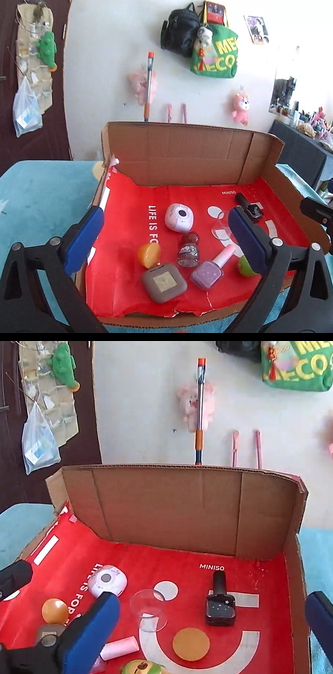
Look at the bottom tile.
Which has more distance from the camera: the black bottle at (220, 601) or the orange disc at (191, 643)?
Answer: The black bottle
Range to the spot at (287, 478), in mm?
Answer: Roughly 225 mm
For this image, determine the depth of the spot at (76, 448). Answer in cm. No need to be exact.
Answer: Roughly 123 cm
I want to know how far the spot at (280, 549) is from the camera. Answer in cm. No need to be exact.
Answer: Roughly 28 cm
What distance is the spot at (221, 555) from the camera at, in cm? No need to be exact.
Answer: Roughly 32 cm
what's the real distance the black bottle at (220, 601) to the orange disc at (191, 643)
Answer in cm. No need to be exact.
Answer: Roughly 6 cm
